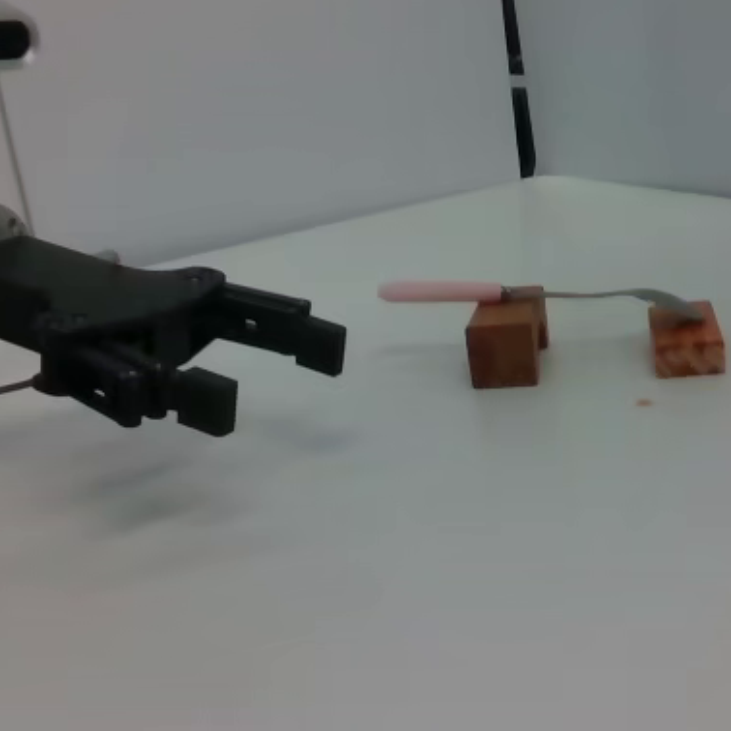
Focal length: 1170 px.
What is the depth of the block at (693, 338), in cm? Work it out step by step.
True size ≈ 3.1 cm
Edge pixels: (653, 342), (722, 336)
Apparent size = √((722 - 653)² + (342 - 336)²) = 69 px
Depth = focal length × true size / apparent size = 1170 × 3.1 / 69 = 52.6 cm
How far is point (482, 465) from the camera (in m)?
0.465
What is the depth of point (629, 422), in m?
0.489
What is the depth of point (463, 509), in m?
0.428
